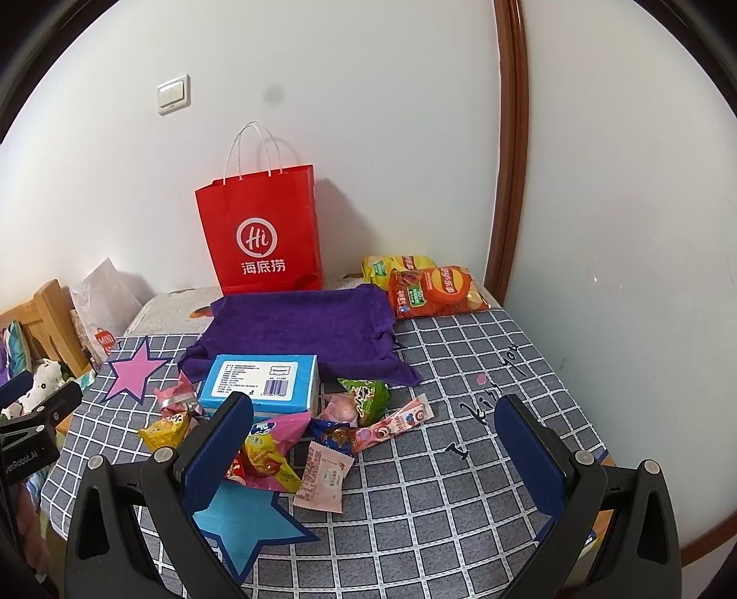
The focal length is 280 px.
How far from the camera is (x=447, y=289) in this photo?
54.3 centimetres

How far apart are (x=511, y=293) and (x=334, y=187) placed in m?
0.543

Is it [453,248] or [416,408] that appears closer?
[416,408]

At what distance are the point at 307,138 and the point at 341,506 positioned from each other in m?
0.654

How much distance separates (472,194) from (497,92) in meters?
0.291

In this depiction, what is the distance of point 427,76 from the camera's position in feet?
1.525

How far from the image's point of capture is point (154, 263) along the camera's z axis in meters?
0.596

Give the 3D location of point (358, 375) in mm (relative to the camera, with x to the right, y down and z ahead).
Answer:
(-24, 89, 406)

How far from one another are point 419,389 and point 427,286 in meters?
0.220

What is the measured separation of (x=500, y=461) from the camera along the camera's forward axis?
0.292 metres

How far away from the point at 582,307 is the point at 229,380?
63.2cm

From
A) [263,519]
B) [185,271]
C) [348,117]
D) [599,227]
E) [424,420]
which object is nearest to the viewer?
[263,519]

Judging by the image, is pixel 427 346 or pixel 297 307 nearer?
pixel 427 346

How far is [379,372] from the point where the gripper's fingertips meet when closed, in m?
0.279

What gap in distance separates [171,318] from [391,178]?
24.23 inches

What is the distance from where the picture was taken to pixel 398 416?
12.92 inches

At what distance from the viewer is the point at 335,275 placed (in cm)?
70.5

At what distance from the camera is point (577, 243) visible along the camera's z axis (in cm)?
44.9

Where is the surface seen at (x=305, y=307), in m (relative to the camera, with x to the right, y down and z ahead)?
(-0.138, -0.014, 0.559)

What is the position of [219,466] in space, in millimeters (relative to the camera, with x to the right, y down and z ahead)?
(-52, 51, 75)

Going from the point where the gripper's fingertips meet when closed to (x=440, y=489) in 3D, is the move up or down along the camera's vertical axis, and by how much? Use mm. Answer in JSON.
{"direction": "down", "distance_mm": 162}

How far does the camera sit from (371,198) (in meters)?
0.622

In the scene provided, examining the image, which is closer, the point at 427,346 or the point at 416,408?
the point at 416,408

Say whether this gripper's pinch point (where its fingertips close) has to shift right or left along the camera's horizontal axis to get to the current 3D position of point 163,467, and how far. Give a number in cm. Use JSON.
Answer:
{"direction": "left", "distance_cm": 6.1}

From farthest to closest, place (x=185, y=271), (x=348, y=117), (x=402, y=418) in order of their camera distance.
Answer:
1. (x=185, y=271)
2. (x=348, y=117)
3. (x=402, y=418)

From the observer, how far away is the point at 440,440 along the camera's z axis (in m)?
0.331

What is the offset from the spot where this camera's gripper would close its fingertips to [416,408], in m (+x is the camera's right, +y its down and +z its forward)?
(0.051, 0.079, 0.204)
